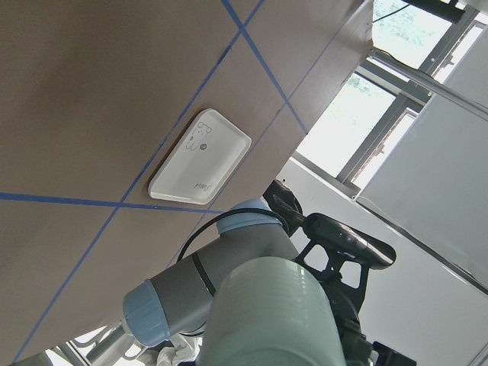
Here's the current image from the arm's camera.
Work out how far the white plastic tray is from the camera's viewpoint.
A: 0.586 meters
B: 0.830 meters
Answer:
B
